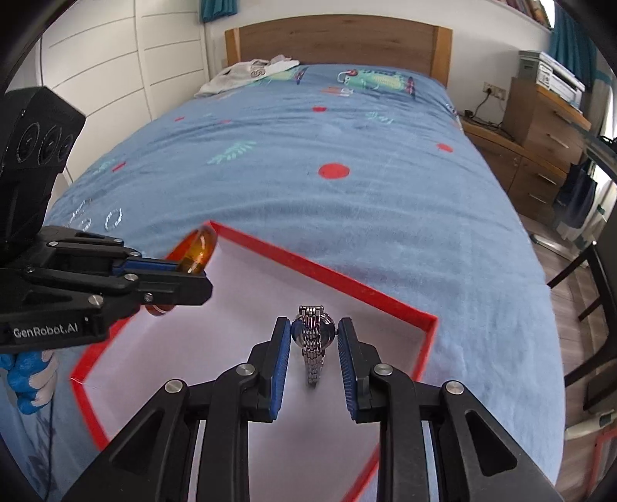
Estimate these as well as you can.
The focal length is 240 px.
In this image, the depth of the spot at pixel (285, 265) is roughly 193 millimetres.
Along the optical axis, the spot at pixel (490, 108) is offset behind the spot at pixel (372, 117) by 468 millimetres.
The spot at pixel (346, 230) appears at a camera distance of 233 millimetres.
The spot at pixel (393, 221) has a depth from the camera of 241 millimetres.
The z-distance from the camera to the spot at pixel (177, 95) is 1225 millimetres.
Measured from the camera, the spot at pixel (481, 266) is 200 millimetres away.
